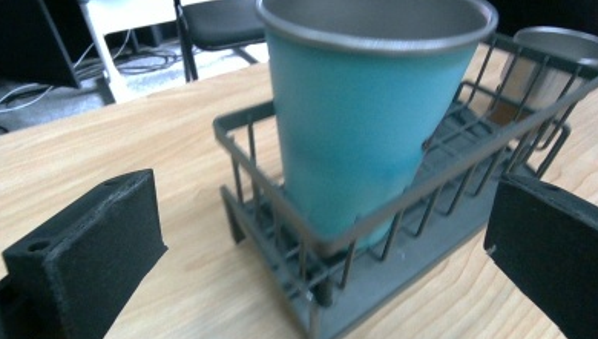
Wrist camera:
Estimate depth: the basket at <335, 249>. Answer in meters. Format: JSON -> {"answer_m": 0.115}
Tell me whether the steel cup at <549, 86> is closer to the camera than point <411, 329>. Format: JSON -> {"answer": false}
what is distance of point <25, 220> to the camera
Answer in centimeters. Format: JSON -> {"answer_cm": 24.6}
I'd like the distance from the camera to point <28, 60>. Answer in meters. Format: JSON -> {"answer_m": 1.349}
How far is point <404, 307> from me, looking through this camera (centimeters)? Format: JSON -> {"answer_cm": 20.1}
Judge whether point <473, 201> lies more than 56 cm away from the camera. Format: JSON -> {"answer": false}
